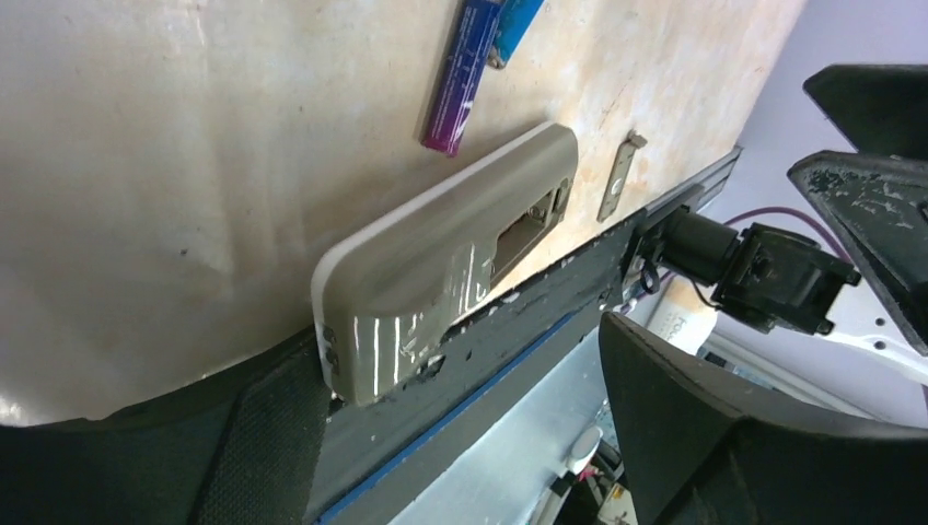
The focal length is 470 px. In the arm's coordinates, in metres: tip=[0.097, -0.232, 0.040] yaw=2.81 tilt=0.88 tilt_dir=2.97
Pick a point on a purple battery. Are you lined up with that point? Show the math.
Purple battery: pixel (465, 62)
Going straight down, the gripper lands at: (400, 277)
Offset right in the picture ≈ 0.026 m
Offset up in the picture ≈ 0.068 m
Picture right, in the arm's axes = (cos(yaw), sin(yaw)) = (cos(2.81), sin(2.81)) = (-0.946, 0.326)
Picture up, in the arm's axes = (-sin(yaw), cos(yaw)) = (-0.326, -0.946)
Move = offset right × picture right + offset up × picture up = 0.026 × (-0.946, 0.326) + 0.068 × (-0.326, -0.946) = (-0.047, -0.056) m
Goal = tip + move = (0.097, -0.232) + (-0.047, -0.056) = (0.050, -0.288) m
Length of the move = √((-0.047)² + (-0.056)²) = 0.073 m
Lined up (within 0.02 m)? 0.073 ≥ 0.02, so no
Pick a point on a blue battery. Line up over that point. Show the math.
Blue battery: pixel (520, 22)
Going straight down, the gripper lands at: (400, 277)
Offset right in the picture ≈ 0.050 m
Offset up in the picture ≈ 0.074 m
Picture right, in the arm's axes = (cos(yaw), sin(yaw)) = (cos(2.81), sin(2.81)) = (-0.946, 0.326)
Picture up, in the arm's axes = (-sin(yaw), cos(yaw)) = (-0.326, -0.946)
Move = offset right × picture right + offset up × picture up = 0.050 × (-0.946, 0.326) + 0.074 × (-0.326, -0.946) = (-0.071, -0.054) m
Goal = tip + move = (0.097, -0.232) + (-0.071, -0.054) = (0.026, -0.286) m
Length of the move = √((-0.071)² + (-0.054)²) = 0.089 m
Lined up before the move (within 0.02 m)? 0.089 ≥ 0.02, so no
